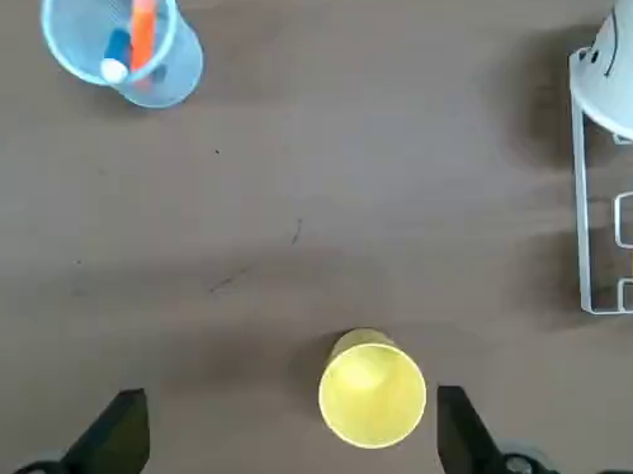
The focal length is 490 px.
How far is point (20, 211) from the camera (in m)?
0.425
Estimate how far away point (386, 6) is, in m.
0.418
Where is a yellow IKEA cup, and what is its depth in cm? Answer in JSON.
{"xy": [372, 390], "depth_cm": 39.6}
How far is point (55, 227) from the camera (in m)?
0.425
